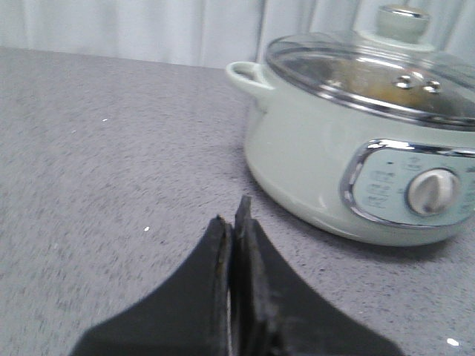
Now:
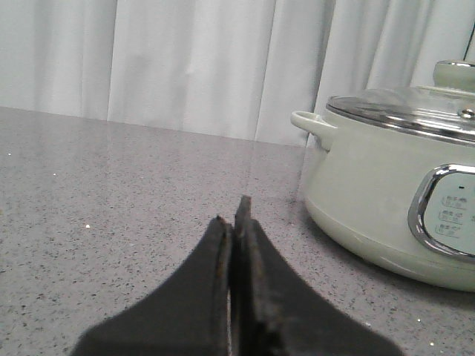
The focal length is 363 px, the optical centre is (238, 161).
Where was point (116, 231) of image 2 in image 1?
[46, 207]
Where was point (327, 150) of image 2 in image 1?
[265, 112]
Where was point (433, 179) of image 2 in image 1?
[365, 152]
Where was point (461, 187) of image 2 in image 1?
[389, 162]
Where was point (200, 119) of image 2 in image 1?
[138, 43]
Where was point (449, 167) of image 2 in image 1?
[380, 143]
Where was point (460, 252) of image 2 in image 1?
[385, 220]
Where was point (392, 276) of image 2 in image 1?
[325, 231]
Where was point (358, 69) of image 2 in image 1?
out of view
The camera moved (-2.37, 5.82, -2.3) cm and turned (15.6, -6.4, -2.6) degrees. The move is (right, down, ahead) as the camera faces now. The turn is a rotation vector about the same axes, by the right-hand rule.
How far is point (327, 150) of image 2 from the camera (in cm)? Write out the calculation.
Same point in image 1: (265, 112)
Lens distortion: small
Corrected for the turn = (265, 112) rotated by (-15.6, 6.4, 2.6) degrees = (307, 214)
Shift in y = 214 - 150 = 64 px
Pixels from centre = 214 - 161 = 53 px
Depth = (focal length * move down - pixels from centre * move ahead) / shift = (363 * 5.82 - 53 * (-2.3)) / 64 = (2112.66 - (-121.9)) / 64 = 2234.56 / 64 = 34.9 cm
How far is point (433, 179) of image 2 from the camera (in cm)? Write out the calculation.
Same point in image 1: (365, 152)
Lens distortion: small
Corrected for the turn = (365, 152) rotated by (-15.6, 6.4, 2.6) degrees = (416, 262)
Shift in y = 262 - 179 = 83 px
Pixels from centre = 262 - 161 = 101 px
Depth = (focal length * move down - pixels from centre * move ahead) / shift = (363 * 5.82 - 101 * (-2.3)) / 83 = (2112.66 - (-232.3)) / 83 = 2344.96 / 83 = 28.3 cm
